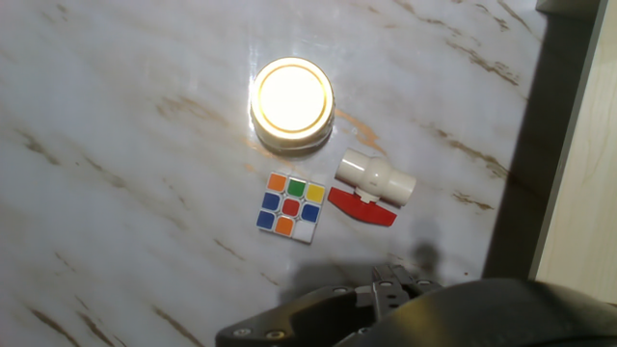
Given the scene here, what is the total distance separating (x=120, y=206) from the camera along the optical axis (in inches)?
17.81

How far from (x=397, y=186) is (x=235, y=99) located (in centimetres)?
18.9

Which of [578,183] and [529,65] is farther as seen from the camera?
[529,65]

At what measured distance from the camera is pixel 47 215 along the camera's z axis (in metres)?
0.450

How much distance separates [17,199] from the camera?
44.9 cm

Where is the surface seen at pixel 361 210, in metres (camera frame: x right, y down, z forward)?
(0.048, 0.036, 0.448)

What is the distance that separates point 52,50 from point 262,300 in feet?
1.106

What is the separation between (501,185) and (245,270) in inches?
11.25

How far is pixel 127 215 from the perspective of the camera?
1.485 feet

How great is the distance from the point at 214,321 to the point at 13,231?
225 millimetres

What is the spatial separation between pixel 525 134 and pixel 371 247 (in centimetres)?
20.4

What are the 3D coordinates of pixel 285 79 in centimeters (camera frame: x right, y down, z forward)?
(-2.4, -8.1, 36.9)

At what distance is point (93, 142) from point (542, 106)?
47.3 centimetres

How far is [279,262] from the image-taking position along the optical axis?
0.457 m

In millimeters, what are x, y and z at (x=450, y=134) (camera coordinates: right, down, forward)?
(145, -43, 464)

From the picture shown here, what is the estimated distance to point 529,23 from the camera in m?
0.467

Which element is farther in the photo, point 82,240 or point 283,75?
point 82,240

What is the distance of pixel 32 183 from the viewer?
0.450 metres

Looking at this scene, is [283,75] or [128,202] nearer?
[283,75]

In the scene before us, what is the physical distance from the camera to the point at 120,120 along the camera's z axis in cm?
45.3

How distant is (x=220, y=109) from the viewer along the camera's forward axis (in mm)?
456
